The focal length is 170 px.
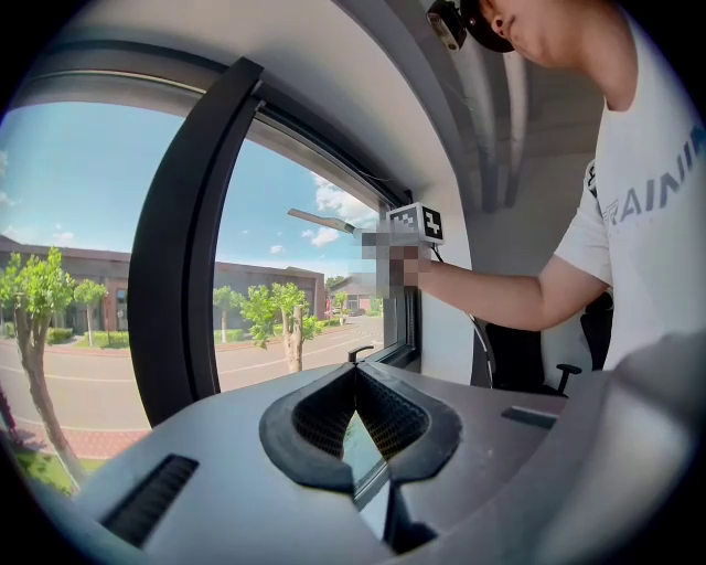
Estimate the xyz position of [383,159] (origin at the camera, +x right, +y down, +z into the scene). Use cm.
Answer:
(13.9, -55.2, 65.5)

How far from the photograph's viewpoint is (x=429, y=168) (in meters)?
0.683

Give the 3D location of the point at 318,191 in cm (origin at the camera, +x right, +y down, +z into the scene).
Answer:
(-11.0, -28.6, 49.2)

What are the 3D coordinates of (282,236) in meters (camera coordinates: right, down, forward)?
(-0.176, -0.111, 0.397)

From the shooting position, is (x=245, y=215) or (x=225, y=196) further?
(x=245, y=215)

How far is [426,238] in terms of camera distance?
246 mm

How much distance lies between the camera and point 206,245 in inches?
8.41

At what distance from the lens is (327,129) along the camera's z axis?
41.1cm

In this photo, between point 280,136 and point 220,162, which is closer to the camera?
point 220,162

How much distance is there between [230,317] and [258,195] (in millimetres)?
284

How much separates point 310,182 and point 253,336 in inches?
18.01

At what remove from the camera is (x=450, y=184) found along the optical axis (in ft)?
2.416

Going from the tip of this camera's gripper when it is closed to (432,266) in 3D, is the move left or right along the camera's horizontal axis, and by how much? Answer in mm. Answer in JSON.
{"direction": "right", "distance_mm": 139}

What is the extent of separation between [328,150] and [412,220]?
412mm

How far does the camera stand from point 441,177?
73.7cm

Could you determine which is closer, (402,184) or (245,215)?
(245,215)

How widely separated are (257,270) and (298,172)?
31.6 cm

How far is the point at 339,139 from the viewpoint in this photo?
45.2 cm

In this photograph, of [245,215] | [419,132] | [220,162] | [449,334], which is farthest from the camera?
[449,334]

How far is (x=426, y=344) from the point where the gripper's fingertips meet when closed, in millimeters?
825

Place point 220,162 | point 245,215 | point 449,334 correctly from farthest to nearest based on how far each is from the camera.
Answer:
1. point 449,334
2. point 245,215
3. point 220,162

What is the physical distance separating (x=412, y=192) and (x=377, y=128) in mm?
468

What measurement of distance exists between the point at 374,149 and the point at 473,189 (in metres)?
1.077

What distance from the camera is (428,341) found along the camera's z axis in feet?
2.573

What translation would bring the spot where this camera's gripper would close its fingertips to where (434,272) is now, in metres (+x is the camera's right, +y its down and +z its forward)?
(0.139, -0.069, 0.175)

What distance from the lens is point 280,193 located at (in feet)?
1.281

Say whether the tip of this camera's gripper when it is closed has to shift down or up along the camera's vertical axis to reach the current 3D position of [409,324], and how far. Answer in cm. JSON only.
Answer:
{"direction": "down", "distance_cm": 17.1}
